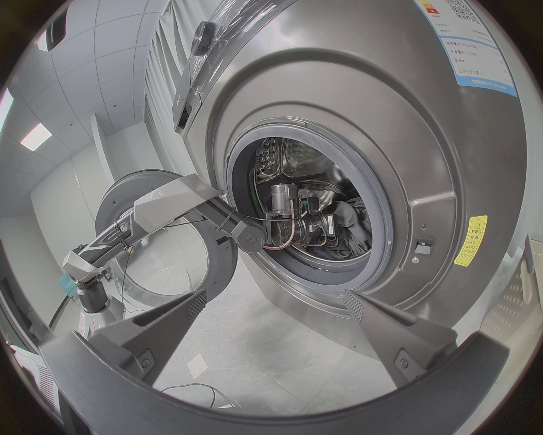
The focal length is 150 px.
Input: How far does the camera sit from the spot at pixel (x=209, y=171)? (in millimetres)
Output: Approximately 348 millimetres.
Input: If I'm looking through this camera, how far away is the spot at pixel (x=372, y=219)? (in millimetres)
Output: Approximately 139 millimetres.
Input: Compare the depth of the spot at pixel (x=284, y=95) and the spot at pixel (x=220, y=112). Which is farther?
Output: The spot at pixel (x=220, y=112).
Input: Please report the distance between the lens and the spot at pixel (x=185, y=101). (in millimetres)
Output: Approximately 234 millimetres.
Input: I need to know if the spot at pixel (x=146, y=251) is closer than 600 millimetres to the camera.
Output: Yes.
